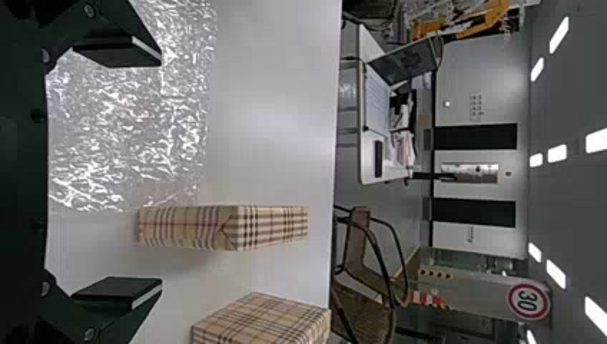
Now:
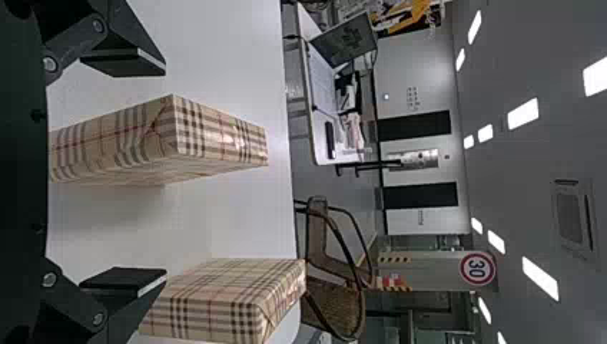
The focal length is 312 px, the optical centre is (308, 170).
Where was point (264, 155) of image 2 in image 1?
[304, 231]
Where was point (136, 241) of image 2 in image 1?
[198, 281]
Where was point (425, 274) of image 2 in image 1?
[469, 295]
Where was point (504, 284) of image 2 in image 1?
[560, 323]
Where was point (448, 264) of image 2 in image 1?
[495, 289]
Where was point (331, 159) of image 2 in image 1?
[377, 177]
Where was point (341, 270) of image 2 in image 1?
[376, 283]
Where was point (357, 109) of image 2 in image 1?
[409, 128]
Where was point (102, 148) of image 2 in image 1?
[185, 233]
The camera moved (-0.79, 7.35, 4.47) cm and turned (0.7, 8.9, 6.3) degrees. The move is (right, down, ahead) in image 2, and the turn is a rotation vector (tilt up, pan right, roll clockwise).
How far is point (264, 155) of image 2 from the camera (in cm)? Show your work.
In image 1: (304, 231)
Lens distortion: small
Without the rotation = (304, 231) rotated by (-0.7, -8.9, -6.3) degrees = (262, 239)
Shift in y = 239 - 155 = 84 px
Pixels from centre = 239 - 170 = 69 px
Depth = (focal length * move down - pixels from centre * move ahead) / shift = (312 * 7.35 - 69 * 4.47) / 84 = (2293.2 - 308.43) / 84 = 1984.77 / 84 = 23.6 cm
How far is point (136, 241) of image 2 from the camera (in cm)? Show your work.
In image 1: (198, 281)
Lens distortion: small
Without the rotation = (198, 281) rotated by (-0.7, -8.9, -6.3) degrees = (154, 308)
Shift in y = 308 - 241 = 67 px
Pixels from centre = 308 - 170 = 138 px
Depth = (focal length * move down - pixels from centre * move ahead) / shift = (312 * 7.35 - 138 * 4.47) / 67 = (2293.2 - 616.86) / 67 = 1676.34 / 67 = 25.0 cm
